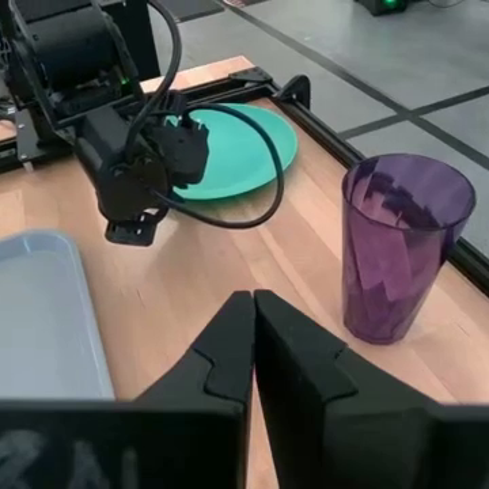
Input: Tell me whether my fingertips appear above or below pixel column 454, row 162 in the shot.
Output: below
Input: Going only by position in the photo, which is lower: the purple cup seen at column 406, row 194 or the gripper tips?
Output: the gripper tips
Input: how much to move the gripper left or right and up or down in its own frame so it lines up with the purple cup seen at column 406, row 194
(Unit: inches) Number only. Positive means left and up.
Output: [-6.2, -1.3]
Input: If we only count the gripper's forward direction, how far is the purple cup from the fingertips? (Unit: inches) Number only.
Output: 10.3
